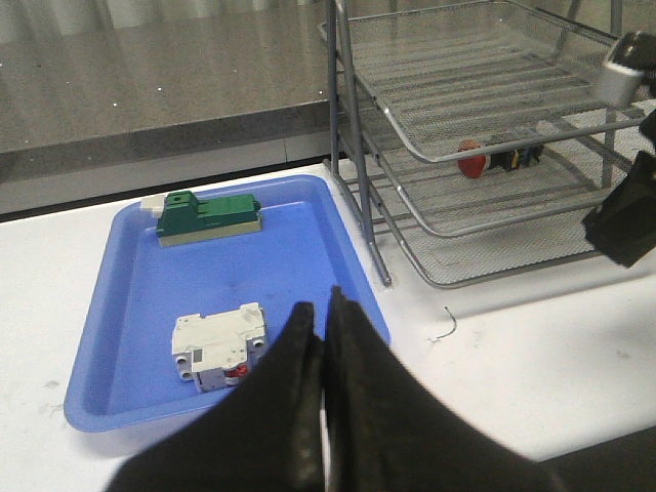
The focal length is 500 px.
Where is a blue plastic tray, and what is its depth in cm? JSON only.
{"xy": [126, 383], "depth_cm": 43.2}
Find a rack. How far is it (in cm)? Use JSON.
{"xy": [493, 74], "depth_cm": 55.5}
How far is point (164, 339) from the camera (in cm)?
47.2
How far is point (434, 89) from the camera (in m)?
0.533
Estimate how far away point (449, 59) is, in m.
0.606
